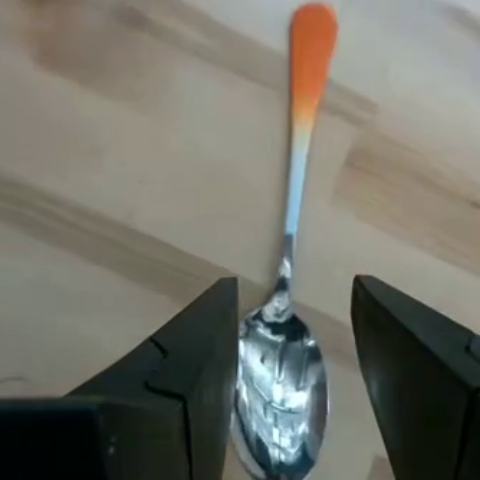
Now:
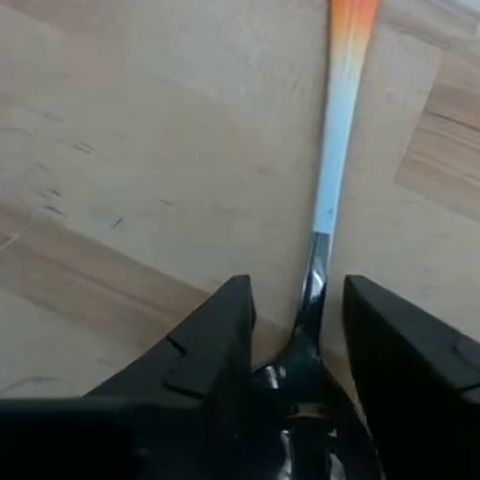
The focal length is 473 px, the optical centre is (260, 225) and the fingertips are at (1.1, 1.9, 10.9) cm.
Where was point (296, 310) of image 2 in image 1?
[273, 278]
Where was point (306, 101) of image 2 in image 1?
[277, 156]
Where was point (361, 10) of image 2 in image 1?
[310, 103]
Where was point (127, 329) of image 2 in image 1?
[172, 288]
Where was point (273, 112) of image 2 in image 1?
[259, 163]
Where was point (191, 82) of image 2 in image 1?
[209, 144]
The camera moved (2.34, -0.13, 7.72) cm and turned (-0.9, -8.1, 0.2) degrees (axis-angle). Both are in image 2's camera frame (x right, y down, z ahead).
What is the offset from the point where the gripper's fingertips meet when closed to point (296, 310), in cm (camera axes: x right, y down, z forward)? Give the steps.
In image 1: (273, 278)
Lens distortion: small
Corrected for the turn = (273, 278) rotated by (0.9, 8.1, -0.2) degrees = (341, 271)
Parallax in x = 341 - 296 = 45 px
Pixels from centre = 341 - 260 = 81 px
Depth = (focal length * move right - pixels from centre * move ahead) / parallax = (473 * 2.34 - 81 * 7.72) / 45 = (1106.82 - 625.32) / 45 = 481.5 / 45 = 10.7 cm
Right of the camera = (x - centre x) * depth / focal length = (296 - 260) * 10.7 / 473 = 0.8 cm
Down from the camera = (y - centre y) * depth / focal length = (310 - 225) * 10.7 / 473 = 1.9 cm
From the fingertips = (right, down, depth) - fingertips = (0.8, 1.9, 10.7) - (1.1, 1.9, 10.9) = (-0.3, 0.0, -0.2) cm
Is that point where the fingertips would close? yes
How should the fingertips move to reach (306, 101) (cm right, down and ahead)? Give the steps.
In image 1: (277, 156)
Lens distortion: small
Corrected for the turn = (277, 156) rotated by (0.9, 8.1, -0.2) degrees = (345, 147)
Parallax in y = 147 - 101 = 46 px
Pixels from centre = 147 - 225 = -78 px
Depth = (focal length * move down - pixels from centre * move ahead) / parallax = (473 * (-0.13) - (-78) * 7.72) / 46 = (-61.49 - (-602.16)) / 46 = 540.67 / 46 = 11.8 cm
Right of the camera = (x - centre x) * depth / focal length = (306 - 260) * 11.8 / 473 = 1.1 cm
Down from the camera = (y - centre y) * depth / focal length = (101 - 225) * 11.8 / 473 = -3.1 cm
From the fingertips = (right, down, depth) - fingertips = (1.1, -3.1, 11.8) - (1.1, 1.9, 10.9) = (0.0, -5.0, 0.9) cm
Is that point where the fingertips would close? no
